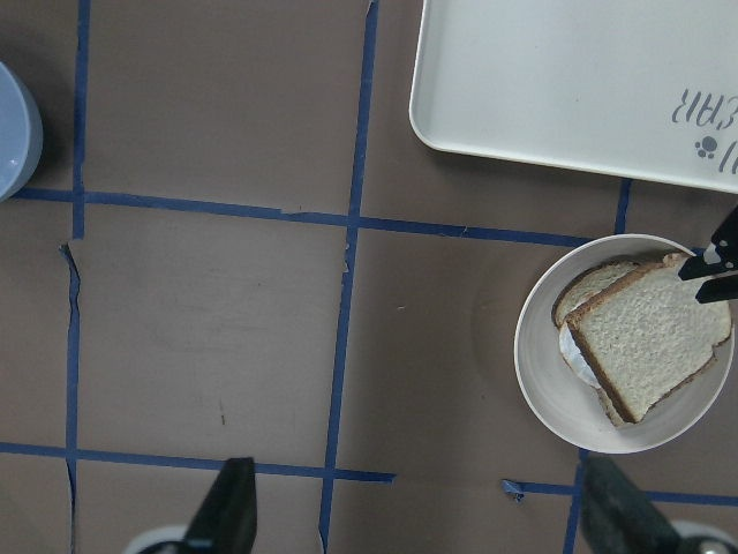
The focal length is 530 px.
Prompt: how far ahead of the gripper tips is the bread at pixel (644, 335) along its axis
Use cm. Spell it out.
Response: Thirty centimetres.

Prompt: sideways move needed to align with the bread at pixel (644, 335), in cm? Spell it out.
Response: Right: twenty-two centimetres.

